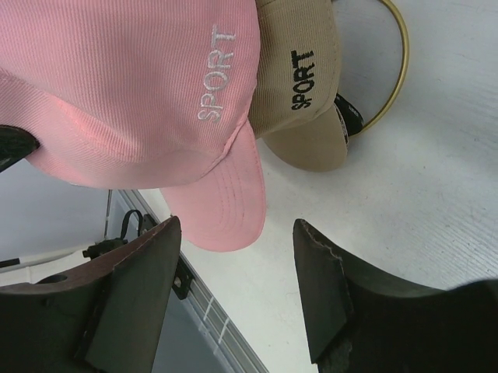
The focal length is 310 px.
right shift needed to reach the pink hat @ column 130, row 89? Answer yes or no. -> No.
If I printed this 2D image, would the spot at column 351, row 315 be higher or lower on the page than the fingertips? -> The spot at column 351, row 315 is lower in the 2D image.
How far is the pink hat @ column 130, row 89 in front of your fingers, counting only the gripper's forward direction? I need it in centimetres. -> That'd be 3 centimetres.
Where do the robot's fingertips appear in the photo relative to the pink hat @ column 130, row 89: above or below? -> The robot's fingertips appear below the pink hat @ column 130, row 89 in the photo.
